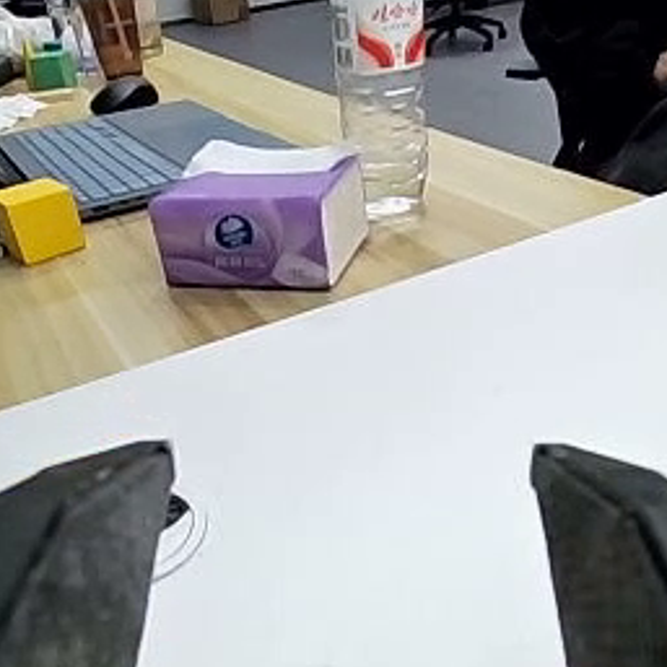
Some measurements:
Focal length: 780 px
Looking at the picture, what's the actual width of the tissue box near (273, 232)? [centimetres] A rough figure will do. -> 7
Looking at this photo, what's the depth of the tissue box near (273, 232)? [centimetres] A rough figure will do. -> 48
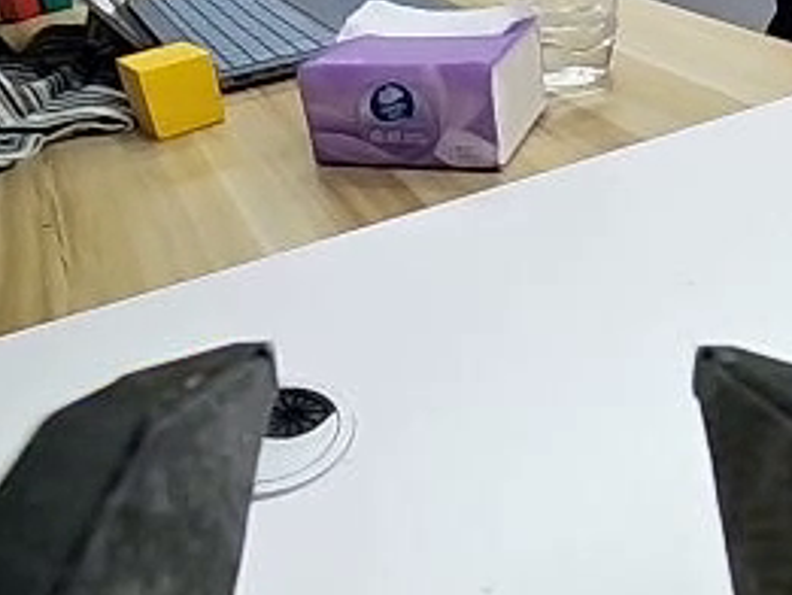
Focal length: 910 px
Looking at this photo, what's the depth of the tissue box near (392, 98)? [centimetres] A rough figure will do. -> 50
